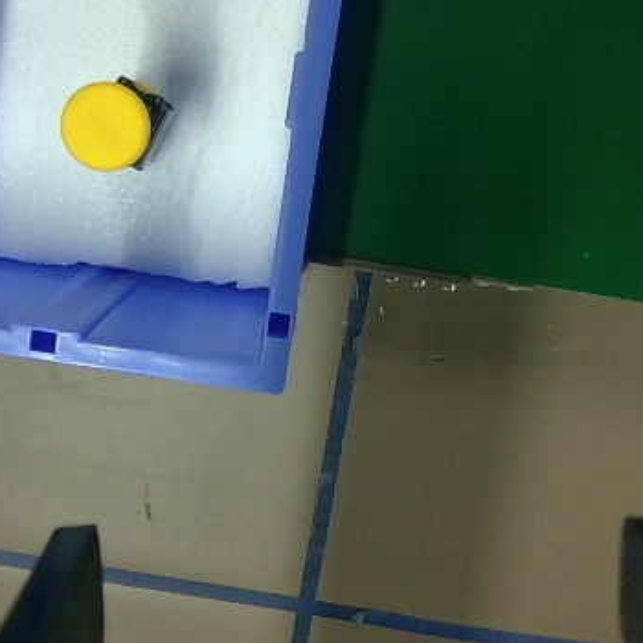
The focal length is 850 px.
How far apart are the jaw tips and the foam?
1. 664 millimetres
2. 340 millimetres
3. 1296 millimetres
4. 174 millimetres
2. 340 millimetres
